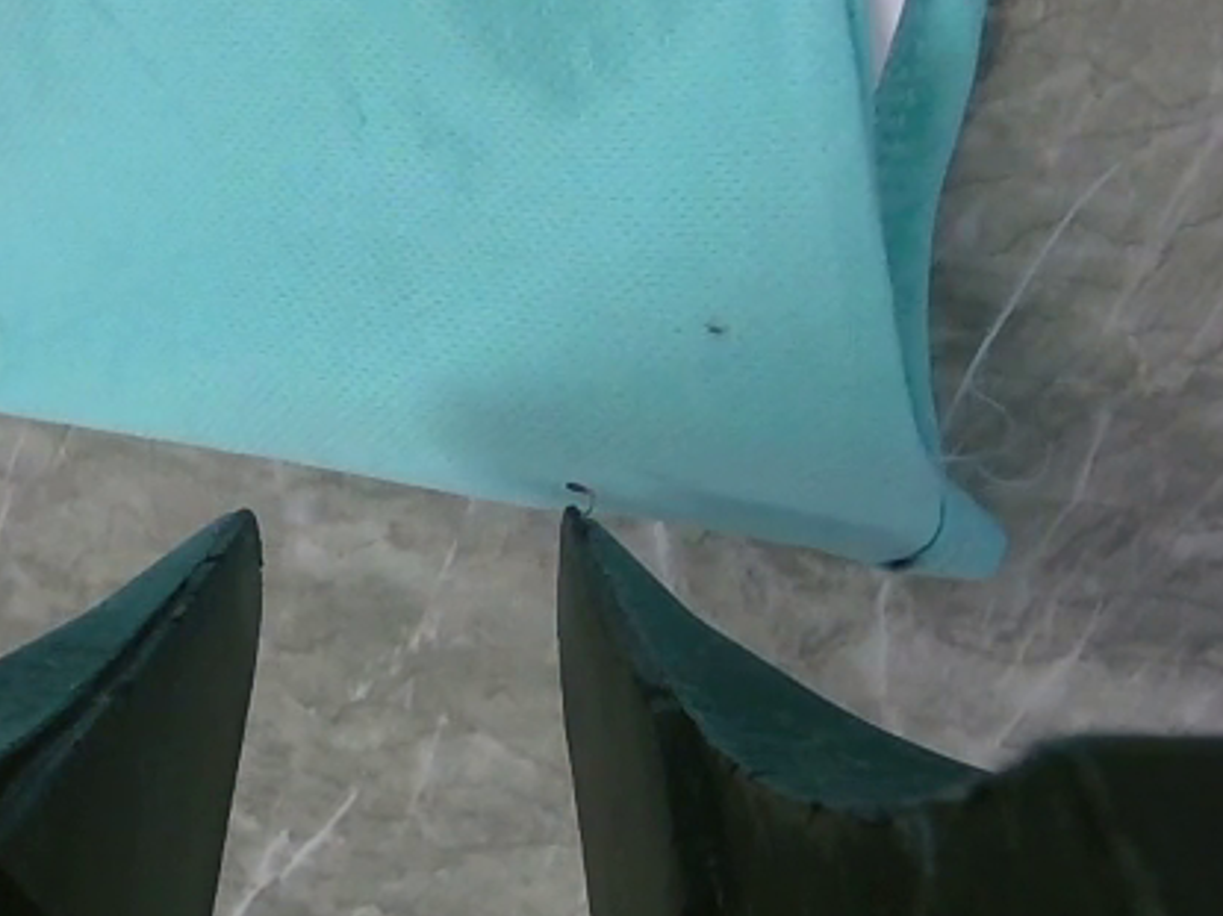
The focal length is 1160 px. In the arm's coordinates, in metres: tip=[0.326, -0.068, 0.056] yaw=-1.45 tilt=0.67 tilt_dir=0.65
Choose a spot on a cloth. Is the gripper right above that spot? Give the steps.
Cloth: pixel (352, 83)
Where the gripper would land: (500, 454)
Gap right in the image ≈ -0.025 m
Gap up in the image ≈ 0.055 m
Image right, in the arm's axes = (cos(yaw), sin(yaw)) = (cos(-1.45), sin(-1.45)) = (0.121, -0.993)
Image up, in the arm's axes = (-sin(yaw), cos(yaw)) = (0.993, 0.121)
Move = gap right × image right + gap up × image up = -0.025 × (0.121, -0.993) + 0.055 × (0.993, 0.121) = (0.052, 0.031) m
Target = tip + move = (0.326, -0.068) + (0.052, 0.031) = (0.378, -0.037) m
Distance to move = √(0.052² + 0.031²) = 0.061 m
Lined up (within 0.02 m)? 0.061 ≥ 0.02, so no
